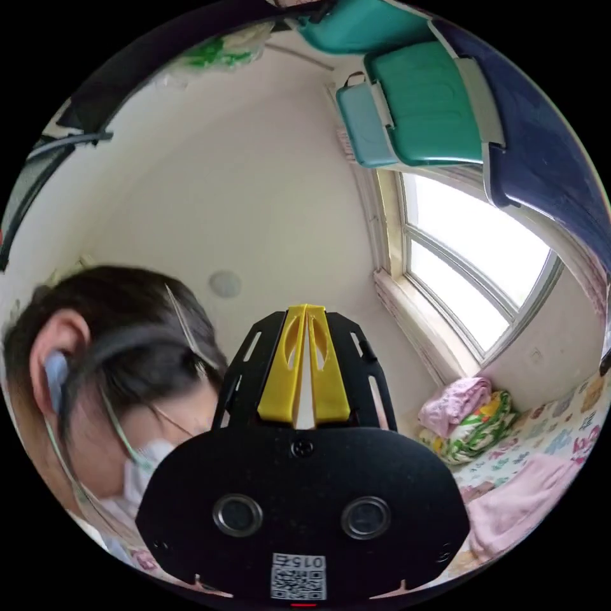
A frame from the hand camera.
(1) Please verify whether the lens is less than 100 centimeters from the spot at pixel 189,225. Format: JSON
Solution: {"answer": false}
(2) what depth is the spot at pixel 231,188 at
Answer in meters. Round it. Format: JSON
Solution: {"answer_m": 1.67}
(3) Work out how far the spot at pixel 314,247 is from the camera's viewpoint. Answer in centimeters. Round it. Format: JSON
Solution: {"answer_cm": 248}
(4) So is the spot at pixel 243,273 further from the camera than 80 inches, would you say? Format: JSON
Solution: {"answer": true}
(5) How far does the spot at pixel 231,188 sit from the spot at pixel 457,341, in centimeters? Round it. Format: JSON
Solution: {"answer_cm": 330}
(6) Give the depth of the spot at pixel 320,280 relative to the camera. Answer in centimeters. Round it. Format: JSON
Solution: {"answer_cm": 294}
